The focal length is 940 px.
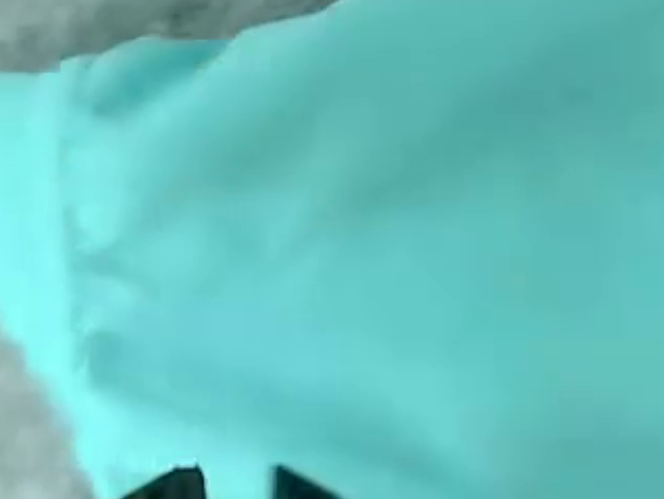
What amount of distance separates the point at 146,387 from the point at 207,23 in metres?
0.070

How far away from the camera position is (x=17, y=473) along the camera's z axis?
7.69 inches

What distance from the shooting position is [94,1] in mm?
174

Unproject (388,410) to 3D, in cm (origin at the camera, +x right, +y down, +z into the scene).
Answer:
(1.1, 3.2, 18.4)

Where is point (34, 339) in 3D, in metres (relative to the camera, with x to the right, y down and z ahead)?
(-0.061, 0.018, 0.187)

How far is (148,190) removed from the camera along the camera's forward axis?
0.171m

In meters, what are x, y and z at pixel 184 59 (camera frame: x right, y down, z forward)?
(-0.027, -0.035, 0.174)

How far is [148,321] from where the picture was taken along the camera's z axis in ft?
0.591

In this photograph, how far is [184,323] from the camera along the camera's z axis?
0.178 metres

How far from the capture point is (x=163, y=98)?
17.1cm

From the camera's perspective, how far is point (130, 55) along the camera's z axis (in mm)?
174

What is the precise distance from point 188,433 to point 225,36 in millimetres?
76

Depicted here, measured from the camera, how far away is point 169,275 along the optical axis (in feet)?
0.577

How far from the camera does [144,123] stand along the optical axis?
0.170 metres
